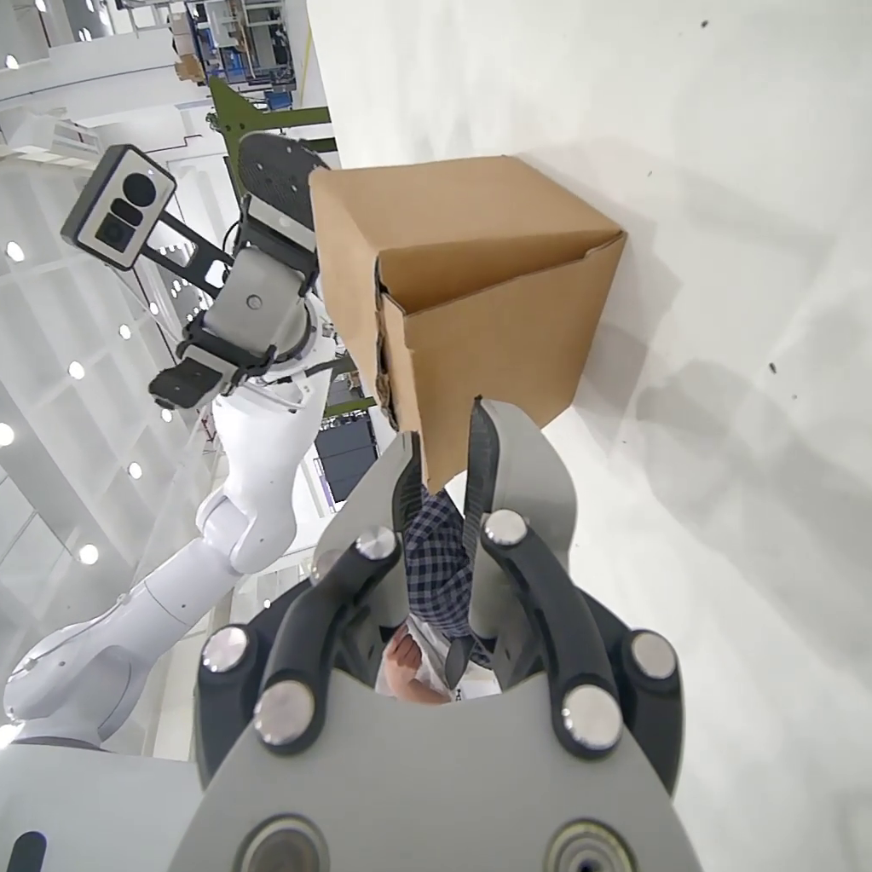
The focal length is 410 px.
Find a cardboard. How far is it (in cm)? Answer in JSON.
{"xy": [465, 280], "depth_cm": 10.9}
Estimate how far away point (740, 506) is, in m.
0.105
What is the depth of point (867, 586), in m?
0.076
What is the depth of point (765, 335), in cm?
8.5
